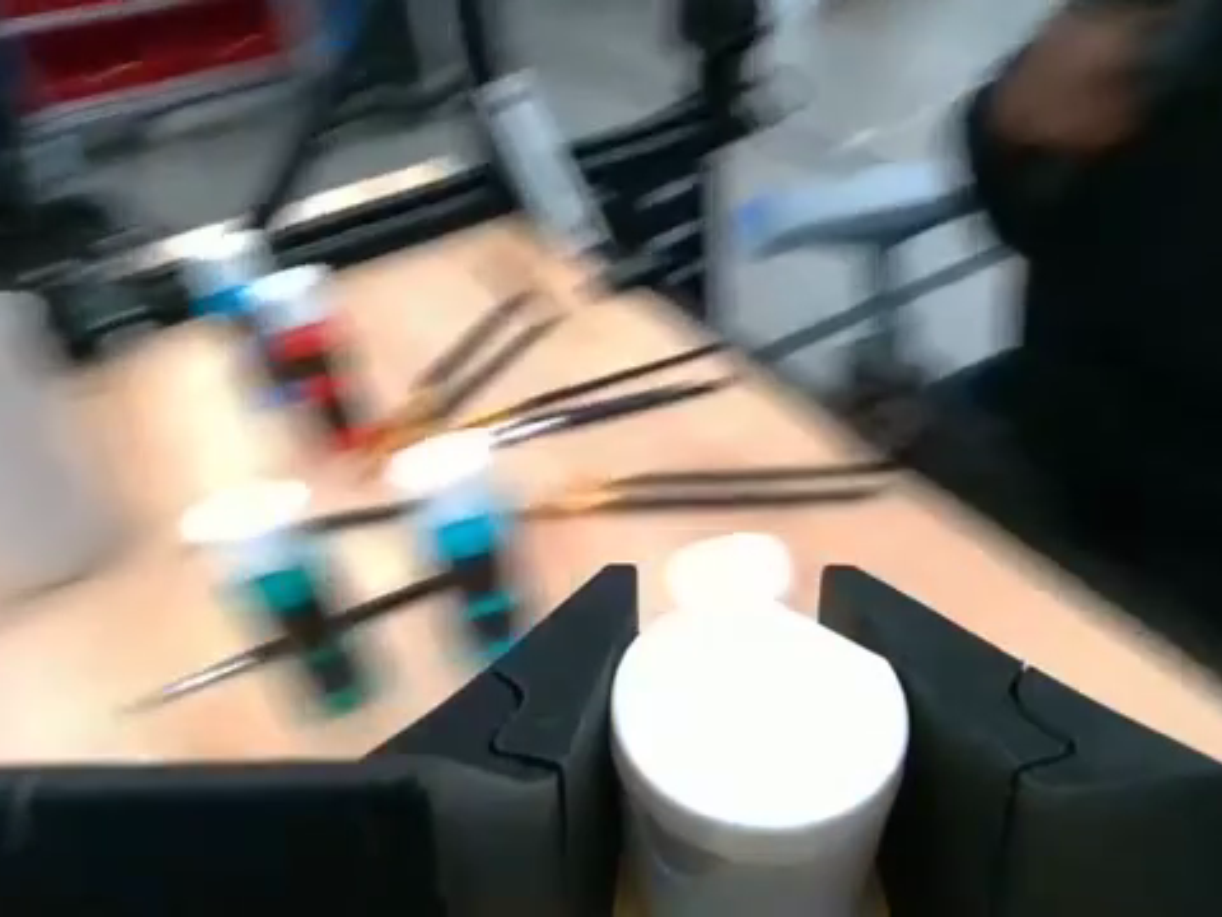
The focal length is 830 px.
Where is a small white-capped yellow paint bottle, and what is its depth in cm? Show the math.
Location: (757, 739)
Edges: (612, 725), (907, 725)
Size in the image = 907 - 612 = 295 px
True size ~ 2.5 cm
Depth = focal length * true size / size in the image = 830 * 2.5 / 295 = 7.0 cm
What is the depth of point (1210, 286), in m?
0.507
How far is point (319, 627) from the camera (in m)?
0.296
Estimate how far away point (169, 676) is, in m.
0.348
